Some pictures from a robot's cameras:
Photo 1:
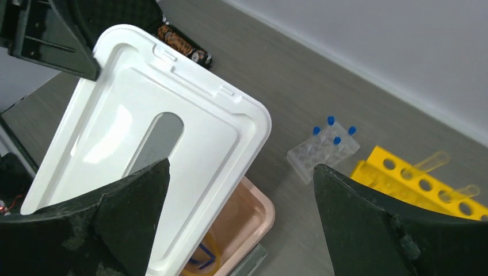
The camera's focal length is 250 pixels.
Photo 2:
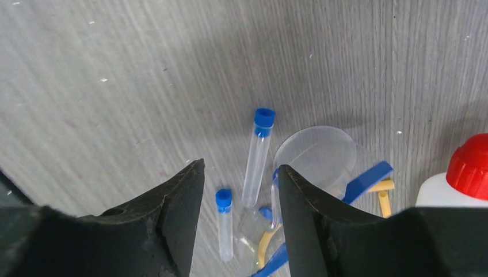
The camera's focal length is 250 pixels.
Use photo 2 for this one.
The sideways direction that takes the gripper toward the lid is right.
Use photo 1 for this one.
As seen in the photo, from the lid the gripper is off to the right.
